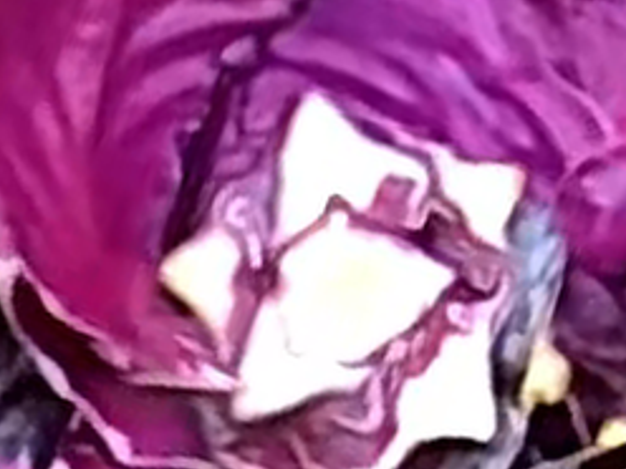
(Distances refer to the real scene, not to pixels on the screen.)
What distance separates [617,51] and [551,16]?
2.8 centimetres

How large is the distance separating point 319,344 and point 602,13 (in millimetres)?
101

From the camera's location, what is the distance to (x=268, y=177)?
0.387 m

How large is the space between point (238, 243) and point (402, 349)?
0.123ft

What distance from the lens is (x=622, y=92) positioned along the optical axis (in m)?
0.407

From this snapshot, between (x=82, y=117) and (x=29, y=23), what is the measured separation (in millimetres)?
21

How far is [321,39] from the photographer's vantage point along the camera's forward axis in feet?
1.308

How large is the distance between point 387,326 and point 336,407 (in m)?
0.018

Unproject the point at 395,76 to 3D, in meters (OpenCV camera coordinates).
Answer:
(0.016, -0.031, 0.398)

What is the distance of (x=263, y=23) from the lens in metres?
0.397

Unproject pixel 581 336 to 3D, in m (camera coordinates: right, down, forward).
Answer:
(0.053, 0.020, 0.395)

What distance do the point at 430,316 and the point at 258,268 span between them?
34 millimetres

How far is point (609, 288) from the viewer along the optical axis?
0.400 m

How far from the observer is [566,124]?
38.9 centimetres

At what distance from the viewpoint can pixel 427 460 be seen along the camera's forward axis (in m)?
0.363

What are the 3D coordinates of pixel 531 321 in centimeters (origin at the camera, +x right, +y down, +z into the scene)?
(4.0, 1.6, 36.9)

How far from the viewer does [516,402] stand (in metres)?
0.365

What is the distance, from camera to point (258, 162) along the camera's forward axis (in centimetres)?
39.2
